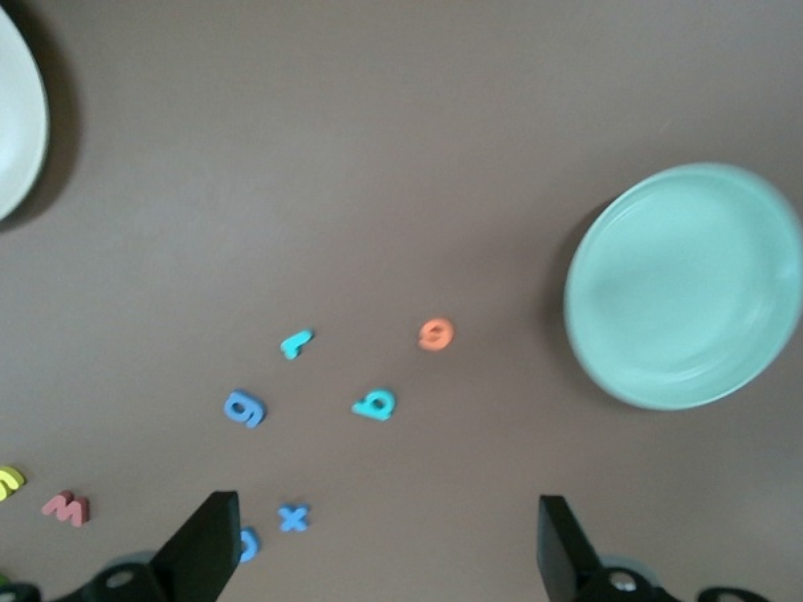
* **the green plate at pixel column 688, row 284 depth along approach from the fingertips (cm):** 27.4
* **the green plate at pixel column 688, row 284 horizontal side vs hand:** right
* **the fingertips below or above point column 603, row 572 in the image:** above
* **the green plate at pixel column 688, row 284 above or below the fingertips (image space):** above
